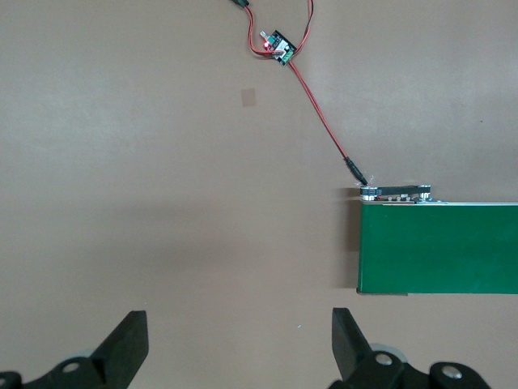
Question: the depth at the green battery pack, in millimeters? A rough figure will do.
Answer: 502 millimeters

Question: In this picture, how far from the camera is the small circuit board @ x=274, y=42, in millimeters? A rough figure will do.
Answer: 524 millimeters

